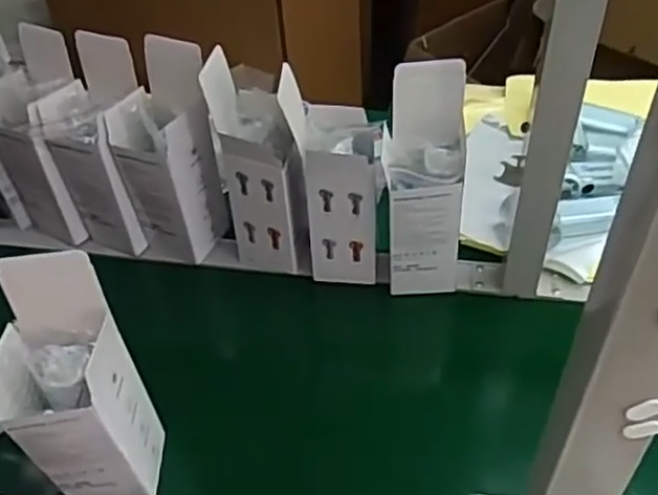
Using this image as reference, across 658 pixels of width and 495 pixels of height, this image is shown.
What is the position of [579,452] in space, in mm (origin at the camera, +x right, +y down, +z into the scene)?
(121, 99, 336)

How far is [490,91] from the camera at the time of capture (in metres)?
0.971

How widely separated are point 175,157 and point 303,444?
436mm

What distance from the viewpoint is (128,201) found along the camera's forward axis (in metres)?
0.786

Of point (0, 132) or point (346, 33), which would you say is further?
point (346, 33)

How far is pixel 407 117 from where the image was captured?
671 millimetres

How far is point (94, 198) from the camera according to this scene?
793 millimetres

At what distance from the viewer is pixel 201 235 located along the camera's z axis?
31.72 inches

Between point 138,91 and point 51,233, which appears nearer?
point 138,91

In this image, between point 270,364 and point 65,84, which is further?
point 270,364

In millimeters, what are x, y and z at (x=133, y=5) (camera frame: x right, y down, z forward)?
(-294, -363, 1045)

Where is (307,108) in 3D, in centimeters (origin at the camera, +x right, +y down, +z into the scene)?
(-2.2, -14.2, 71.4)

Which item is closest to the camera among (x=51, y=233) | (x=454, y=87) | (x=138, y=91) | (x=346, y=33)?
(x=454, y=87)

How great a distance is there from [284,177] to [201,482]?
48.5cm

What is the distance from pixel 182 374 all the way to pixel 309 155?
1.377 feet

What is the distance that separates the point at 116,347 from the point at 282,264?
0.281 meters

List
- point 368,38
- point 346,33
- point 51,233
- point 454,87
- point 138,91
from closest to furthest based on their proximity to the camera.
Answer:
point 454,87 → point 138,91 → point 51,233 → point 346,33 → point 368,38

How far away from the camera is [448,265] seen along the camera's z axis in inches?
29.30

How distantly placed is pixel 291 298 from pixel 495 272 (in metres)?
0.261

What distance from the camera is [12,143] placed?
794 mm

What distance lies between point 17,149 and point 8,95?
0.064 meters

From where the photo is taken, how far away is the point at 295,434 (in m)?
0.936

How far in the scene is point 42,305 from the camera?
0.524 m
